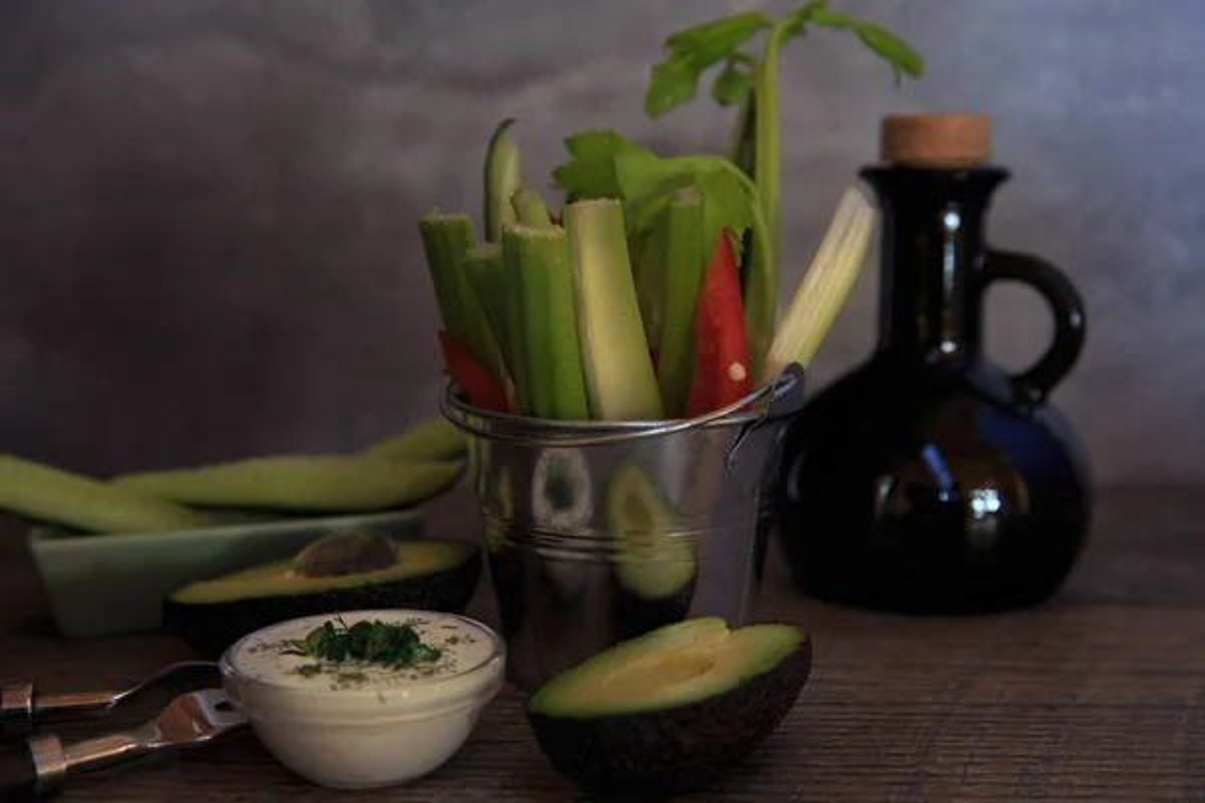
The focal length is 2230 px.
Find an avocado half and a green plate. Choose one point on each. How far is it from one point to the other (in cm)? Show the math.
Avocado half: at (324, 587), depth ≈ 78.0 cm
Green plate: at (167, 565), depth ≈ 83.2 cm
Offset across the image ≈ 6.5 cm
Depth offset = 83.2 − 78.0 = 5.2 cm
Straight-line distance = √(offset across the image² + depth offset²) = √(6.5² + 5.2²) = 8.3 cm
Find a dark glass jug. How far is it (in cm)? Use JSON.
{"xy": [938, 428], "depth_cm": 84.7}
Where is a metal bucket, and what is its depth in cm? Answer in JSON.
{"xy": [621, 522], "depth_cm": 74.8}
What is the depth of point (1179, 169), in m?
1.051
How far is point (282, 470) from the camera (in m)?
0.879
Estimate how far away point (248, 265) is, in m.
1.069
